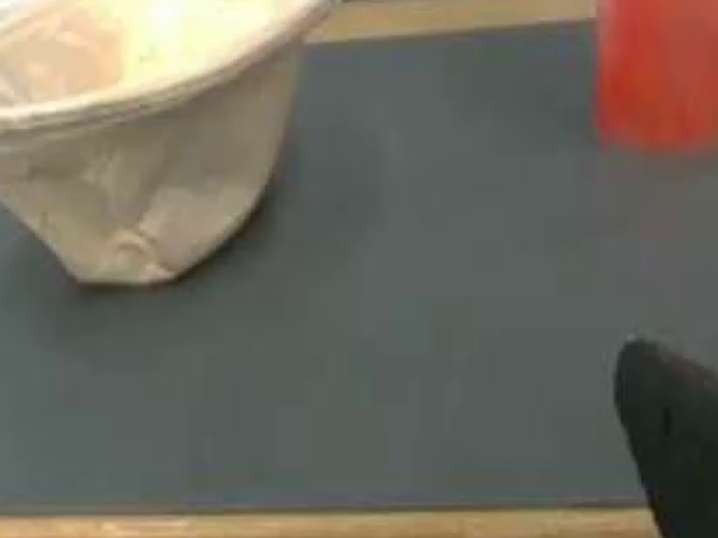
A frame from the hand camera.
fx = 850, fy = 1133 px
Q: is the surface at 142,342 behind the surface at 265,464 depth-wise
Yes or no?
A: Yes.
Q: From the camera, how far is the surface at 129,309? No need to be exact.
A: 12 in.
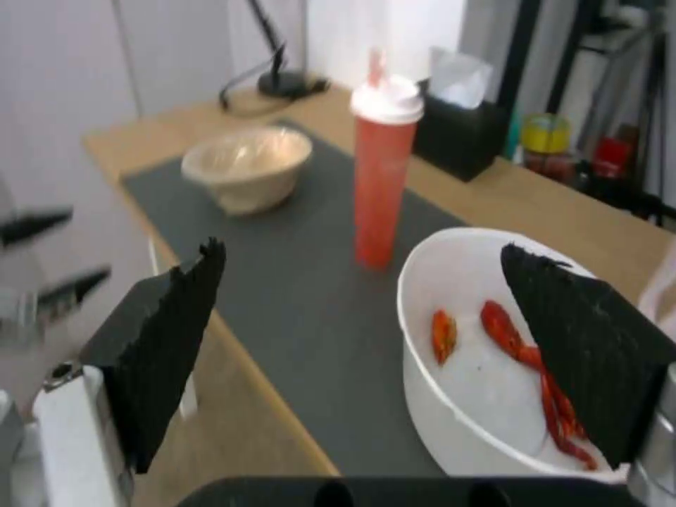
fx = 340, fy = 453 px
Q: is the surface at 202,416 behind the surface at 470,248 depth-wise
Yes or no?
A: Yes.
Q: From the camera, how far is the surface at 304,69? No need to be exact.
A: 46 in.
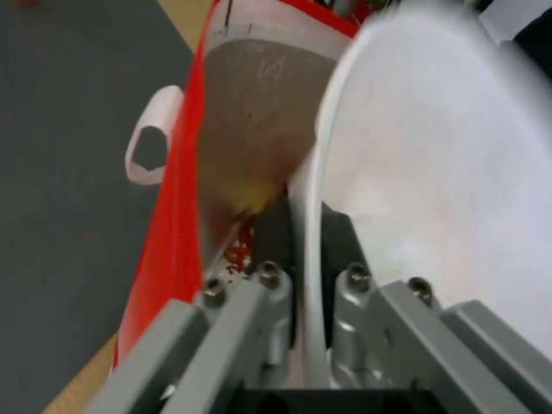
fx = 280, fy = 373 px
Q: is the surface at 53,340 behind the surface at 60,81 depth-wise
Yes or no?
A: No.
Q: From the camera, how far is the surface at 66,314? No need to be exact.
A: 12 in.
